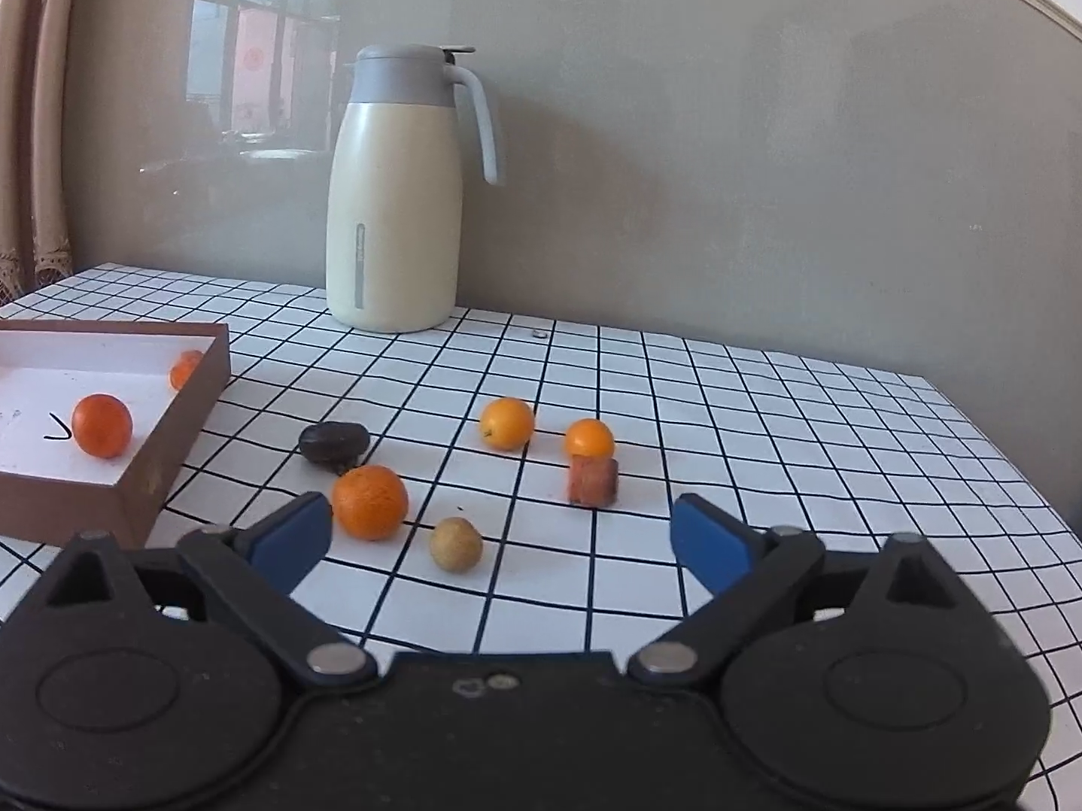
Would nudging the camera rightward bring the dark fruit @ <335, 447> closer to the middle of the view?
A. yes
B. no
B
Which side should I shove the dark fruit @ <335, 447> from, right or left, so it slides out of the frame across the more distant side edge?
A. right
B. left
B
